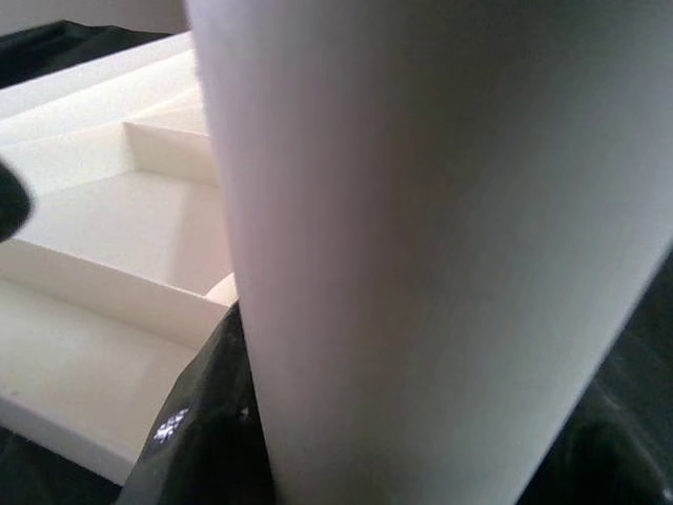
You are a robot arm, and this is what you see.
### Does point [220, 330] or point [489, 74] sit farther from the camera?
Point [220, 330].

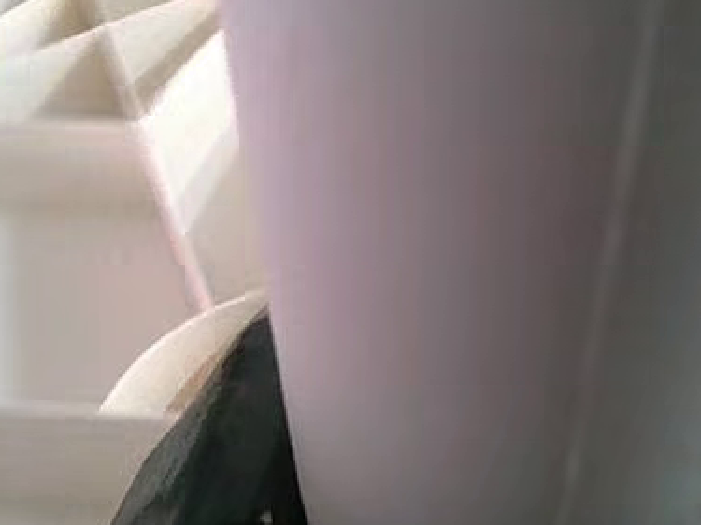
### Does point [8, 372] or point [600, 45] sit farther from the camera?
Point [8, 372].

